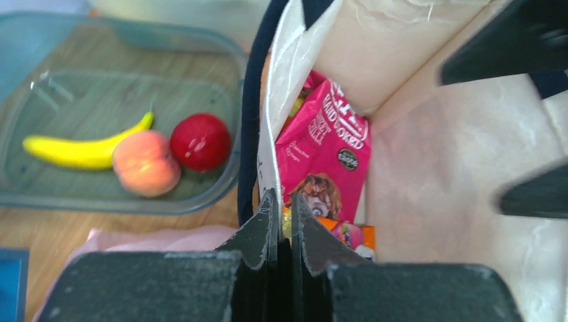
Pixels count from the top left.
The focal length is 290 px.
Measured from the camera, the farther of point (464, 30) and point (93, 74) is point (93, 74).
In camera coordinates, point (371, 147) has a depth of 40.2 centimetres.
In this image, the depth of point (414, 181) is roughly 32.5 centimetres.
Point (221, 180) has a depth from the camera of 32.1 centimetres.
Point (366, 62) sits 31.1 centimetres from the camera.
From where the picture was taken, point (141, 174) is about 32.7 centimetres away.
